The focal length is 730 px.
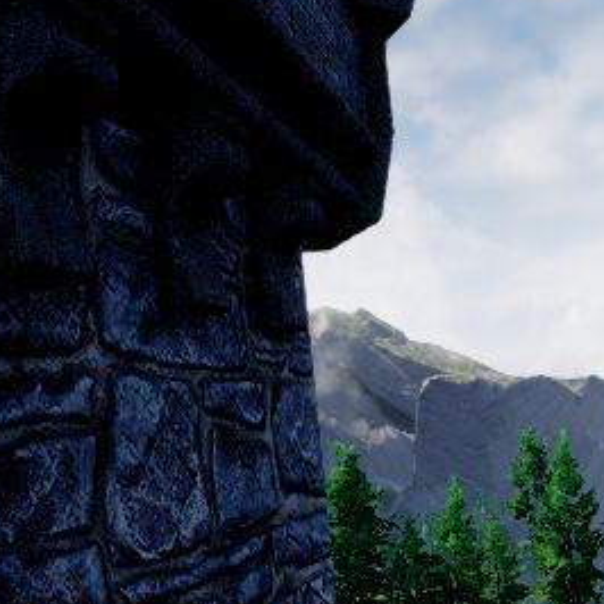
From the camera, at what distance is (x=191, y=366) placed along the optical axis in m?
3.49

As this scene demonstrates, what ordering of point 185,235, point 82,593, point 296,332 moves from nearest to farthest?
point 82,593 → point 185,235 → point 296,332

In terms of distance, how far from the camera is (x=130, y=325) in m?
3.10

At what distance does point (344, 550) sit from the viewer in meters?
37.9

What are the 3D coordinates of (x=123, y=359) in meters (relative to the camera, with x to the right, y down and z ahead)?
(-0.71, 0.26, 3.01)

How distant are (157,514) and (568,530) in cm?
3767

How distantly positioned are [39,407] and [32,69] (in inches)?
41.4

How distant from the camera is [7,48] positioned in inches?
96.3

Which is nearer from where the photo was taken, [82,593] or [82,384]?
[82,593]

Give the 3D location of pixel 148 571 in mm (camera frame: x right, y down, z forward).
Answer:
(-620, 1109, 2887)

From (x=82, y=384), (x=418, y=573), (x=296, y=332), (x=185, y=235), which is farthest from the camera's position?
(x=418, y=573)

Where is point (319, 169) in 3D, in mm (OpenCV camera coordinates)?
(118, -718, 4368)

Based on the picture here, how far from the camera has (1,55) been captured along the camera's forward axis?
8.05 feet

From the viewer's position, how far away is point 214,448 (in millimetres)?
3549

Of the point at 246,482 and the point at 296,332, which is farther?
the point at 296,332

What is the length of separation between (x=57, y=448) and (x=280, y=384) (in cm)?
198

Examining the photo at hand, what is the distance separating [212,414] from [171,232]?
89 cm

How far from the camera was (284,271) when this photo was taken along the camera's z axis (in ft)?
14.5

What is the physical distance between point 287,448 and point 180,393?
3.91ft

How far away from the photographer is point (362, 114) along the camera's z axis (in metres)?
5.18

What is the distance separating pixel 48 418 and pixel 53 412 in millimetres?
34

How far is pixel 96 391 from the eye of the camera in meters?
2.82
